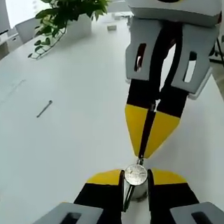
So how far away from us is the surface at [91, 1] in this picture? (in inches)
22.3 in
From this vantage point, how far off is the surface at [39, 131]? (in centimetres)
25.4 cm
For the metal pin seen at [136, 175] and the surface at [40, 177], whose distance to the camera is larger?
The surface at [40, 177]
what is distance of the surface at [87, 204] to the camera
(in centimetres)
6.7 cm
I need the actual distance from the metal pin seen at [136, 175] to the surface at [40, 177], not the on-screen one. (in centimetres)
15.3 cm
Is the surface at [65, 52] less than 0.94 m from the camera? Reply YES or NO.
YES
